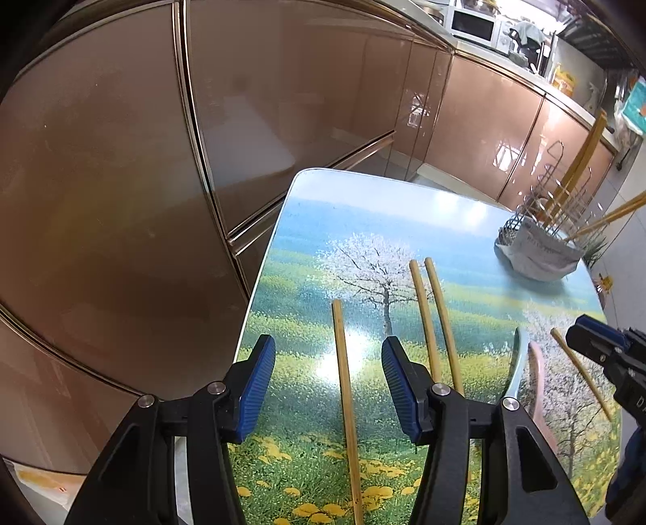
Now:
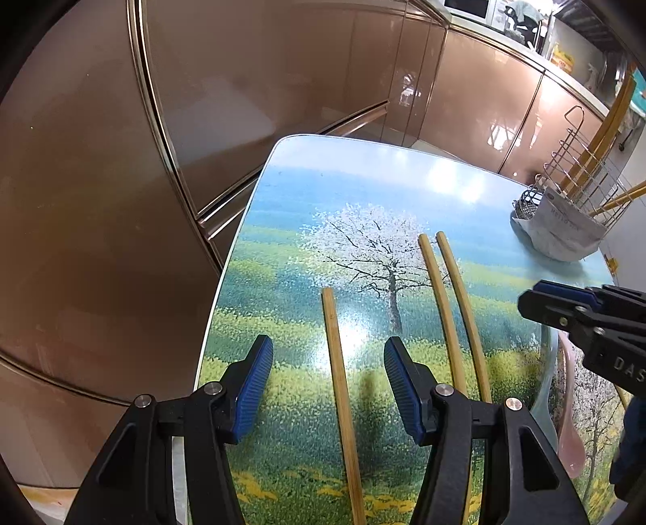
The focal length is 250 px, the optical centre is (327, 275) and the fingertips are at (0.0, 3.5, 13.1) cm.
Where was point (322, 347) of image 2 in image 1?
[331, 343]
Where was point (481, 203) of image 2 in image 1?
[470, 233]
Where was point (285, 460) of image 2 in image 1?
[300, 427]
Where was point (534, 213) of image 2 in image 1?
[513, 240]
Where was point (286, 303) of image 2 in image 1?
[305, 310]
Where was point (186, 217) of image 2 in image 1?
[218, 236]
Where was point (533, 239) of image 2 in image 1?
[513, 263]
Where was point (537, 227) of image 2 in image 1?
[516, 253]
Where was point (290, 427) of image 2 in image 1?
[305, 401]
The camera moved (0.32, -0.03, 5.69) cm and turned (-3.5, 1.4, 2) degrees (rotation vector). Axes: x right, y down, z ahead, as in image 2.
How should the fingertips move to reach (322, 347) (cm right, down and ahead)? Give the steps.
Match in image 1: (331, 343)
Lens distortion: small
Without the rotation = (331, 343) rotated by (3.5, -1.4, -2) degrees = (327, 327)
Parallax in y = 327 − 347 = -20 px
Pixels from centre = 327 − 275 = 52 px
Depth = (focal length × move down − pixels from centre × move ahead) ÷ parallax = (250 × (-0.03) − 52 × 5.69) ÷ (-20) = (-7.5 − 295.88) ÷ (-20) = -303.38 ÷ (-20) = 15.2 cm
Right of the camera = (x − centre x) × depth ÷ focal length = (322 − 327) × 15.2 ÷ 250 = -0.3 cm
Down from the camera = (y − centre y) × depth ÷ focal length = (347 − 275) × 15.2 ÷ 250 = 4.4 cm
From the fingertips = (right, down, depth) − fingertips = (-0.3, 4.4, 15.2) − (0.0, 3.5, 13.1) = (-0.3, 0.9, 2.1) cm
If I closed now, would that point be between the fingertips? no
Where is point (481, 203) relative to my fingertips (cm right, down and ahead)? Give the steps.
Match in image 1: (470, 233)
Lens distortion: too large to triangulate
Depth by eye ≈ 25.0 cm
Right of the camera ≈ 18.5 cm
Down from the camera ≈ -8.7 cm
From the fingertips = (right, down, depth) − fingertips = (18.5, -8.7, 25.0) − (0.0, 3.5, 13.1) = (18.5, -12.2, 11.9) cm
If I closed now, would that point be between the fingertips? no
